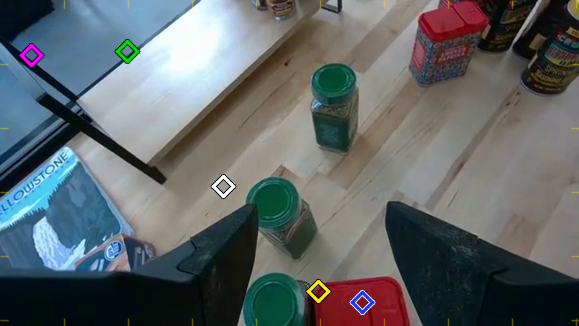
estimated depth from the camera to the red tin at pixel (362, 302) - 21.4 cm
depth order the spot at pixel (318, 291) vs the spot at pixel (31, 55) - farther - the spot at pixel (31, 55)
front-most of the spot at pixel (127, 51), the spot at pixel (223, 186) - the spot at pixel (223, 186)
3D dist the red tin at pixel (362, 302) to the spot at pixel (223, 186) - 22.7 cm
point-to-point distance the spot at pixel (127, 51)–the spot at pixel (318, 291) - 230.4 cm
